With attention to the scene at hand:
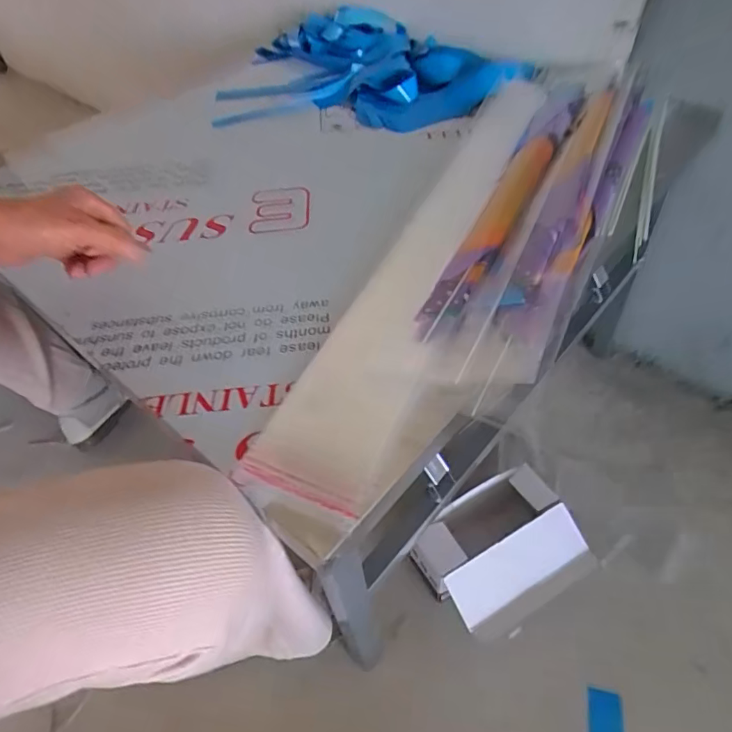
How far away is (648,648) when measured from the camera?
2.274 feet

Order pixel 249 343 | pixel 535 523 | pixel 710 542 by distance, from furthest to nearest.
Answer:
pixel 710 542
pixel 535 523
pixel 249 343

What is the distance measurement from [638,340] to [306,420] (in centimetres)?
84.9

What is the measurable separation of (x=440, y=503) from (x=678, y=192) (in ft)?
2.117

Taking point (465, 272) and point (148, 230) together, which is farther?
point (148, 230)

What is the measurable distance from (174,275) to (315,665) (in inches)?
33.91

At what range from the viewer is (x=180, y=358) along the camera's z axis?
0.448 m

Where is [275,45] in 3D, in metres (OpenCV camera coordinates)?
(-0.183, -0.647, 1.016)

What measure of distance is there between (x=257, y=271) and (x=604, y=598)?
2.840 ft

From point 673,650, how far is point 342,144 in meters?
0.858

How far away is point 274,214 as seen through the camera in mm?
614

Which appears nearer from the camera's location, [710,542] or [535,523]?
[535,523]

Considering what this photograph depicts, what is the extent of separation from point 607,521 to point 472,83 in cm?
69.9

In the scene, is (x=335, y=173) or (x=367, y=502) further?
(x=335, y=173)

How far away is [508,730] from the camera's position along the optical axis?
58.3cm

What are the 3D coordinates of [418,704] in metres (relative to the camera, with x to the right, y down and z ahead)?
(0.064, 0.416, 0.618)

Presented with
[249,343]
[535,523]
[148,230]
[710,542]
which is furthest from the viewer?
[710,542]

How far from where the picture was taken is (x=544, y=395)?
876mm

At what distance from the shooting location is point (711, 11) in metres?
0.599

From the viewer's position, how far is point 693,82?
0.679m

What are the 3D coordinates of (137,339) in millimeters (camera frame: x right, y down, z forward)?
(-211, -24, 465)

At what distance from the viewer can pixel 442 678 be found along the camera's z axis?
634mm

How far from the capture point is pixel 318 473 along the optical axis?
36.3cm
